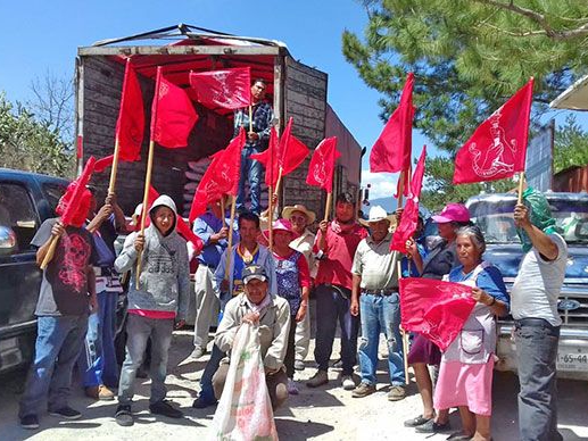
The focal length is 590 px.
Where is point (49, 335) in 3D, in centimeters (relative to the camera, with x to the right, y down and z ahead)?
(-189, 89, 457)

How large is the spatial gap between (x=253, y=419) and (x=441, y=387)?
1412 mm

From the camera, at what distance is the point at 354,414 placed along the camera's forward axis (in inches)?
201

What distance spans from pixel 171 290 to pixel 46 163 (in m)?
13.2

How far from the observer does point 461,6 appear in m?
5.36

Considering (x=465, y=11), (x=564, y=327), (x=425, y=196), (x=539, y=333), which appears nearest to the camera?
(x=539, y=333)

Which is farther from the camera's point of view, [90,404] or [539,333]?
[90,404]

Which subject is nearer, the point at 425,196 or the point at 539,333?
the point at 539,333

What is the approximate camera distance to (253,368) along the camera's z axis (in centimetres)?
405

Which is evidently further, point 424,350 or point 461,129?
point 461,129

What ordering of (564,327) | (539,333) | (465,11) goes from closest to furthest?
1. (539,333)
2. (564,327)
3. (465,11)

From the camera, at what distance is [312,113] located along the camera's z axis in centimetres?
798

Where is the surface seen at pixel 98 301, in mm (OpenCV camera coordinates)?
(-1760, 732, 5322)

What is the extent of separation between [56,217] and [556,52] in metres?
4.80

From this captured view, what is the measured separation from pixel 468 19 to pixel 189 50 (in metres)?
3.56

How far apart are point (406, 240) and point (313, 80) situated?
3.55 meters

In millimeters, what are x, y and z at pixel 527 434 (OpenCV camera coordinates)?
(1561, 1436, 3884)

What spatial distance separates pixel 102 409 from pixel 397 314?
271 cm

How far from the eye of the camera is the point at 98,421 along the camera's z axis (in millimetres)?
4742

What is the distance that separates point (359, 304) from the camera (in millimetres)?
5696

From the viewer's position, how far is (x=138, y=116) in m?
5.41

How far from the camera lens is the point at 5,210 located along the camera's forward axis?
4.89 metres

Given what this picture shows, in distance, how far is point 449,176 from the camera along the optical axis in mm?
22381
